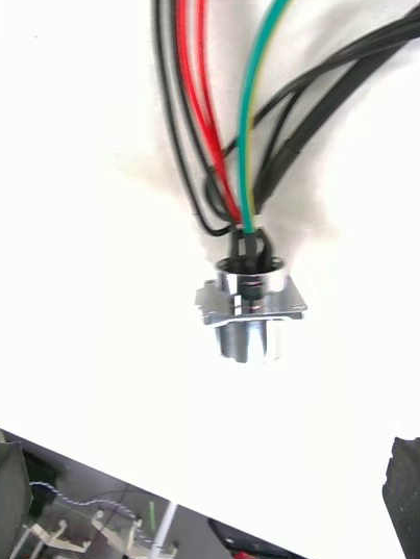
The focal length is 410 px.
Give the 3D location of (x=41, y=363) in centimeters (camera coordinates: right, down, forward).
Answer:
(-10.1, 5.0, 24.7)

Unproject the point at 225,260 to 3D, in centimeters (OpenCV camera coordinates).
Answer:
(0.5, -0.6, 12.8)

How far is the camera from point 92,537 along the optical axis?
235.0 cm

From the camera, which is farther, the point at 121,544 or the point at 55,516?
the point at 55,516

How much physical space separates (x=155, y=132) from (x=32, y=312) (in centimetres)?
13.1

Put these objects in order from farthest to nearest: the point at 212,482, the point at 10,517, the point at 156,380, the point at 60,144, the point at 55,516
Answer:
the point at 55,516 → the point at 212,482 → the point at 156,380 → the point at 60,144 → the point at 10,517

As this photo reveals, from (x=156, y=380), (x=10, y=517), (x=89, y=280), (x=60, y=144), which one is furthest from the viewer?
(x=156, y=380)

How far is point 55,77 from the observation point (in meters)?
0.13

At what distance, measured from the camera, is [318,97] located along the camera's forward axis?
0.11 m

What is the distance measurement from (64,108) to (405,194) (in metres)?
0.11

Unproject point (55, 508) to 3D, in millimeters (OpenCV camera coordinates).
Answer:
(-871, 1297, 2336)

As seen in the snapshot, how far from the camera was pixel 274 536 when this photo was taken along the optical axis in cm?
29.4

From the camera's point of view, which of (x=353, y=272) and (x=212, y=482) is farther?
(x=212, y=482)

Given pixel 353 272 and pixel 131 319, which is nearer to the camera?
pixel 353 272

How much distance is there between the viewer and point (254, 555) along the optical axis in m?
1.69

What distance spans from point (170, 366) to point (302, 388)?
0.07 m

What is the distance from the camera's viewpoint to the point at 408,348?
15.0 centimetres

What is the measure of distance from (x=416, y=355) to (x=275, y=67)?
113mm

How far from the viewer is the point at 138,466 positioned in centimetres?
29.6

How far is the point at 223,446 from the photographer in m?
0.24

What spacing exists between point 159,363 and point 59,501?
246.0 centimetres

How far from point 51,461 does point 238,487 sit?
6.422 ft

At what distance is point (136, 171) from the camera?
0.462 ft
